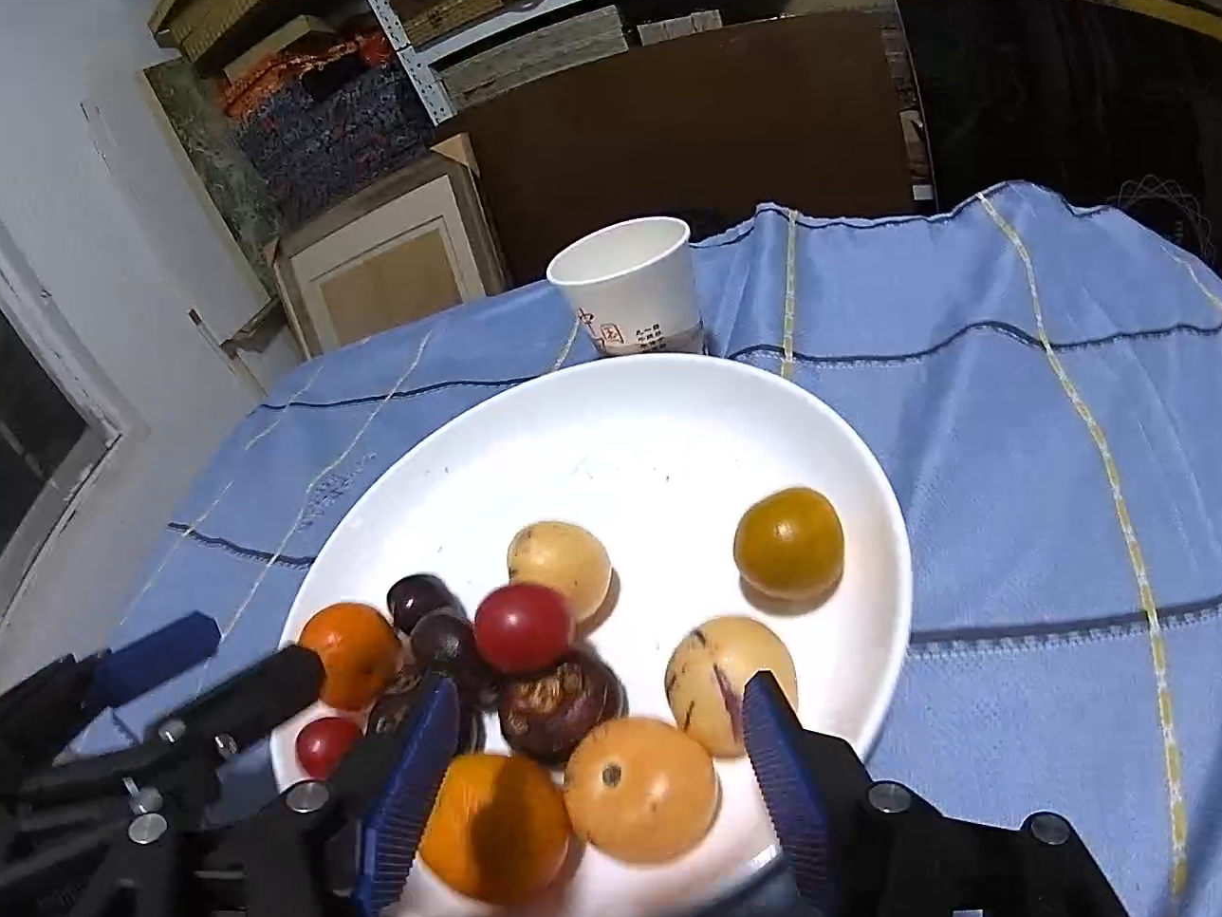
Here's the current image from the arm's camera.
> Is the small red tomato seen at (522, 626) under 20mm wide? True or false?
False.
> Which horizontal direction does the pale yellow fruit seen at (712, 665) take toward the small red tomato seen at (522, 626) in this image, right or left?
left
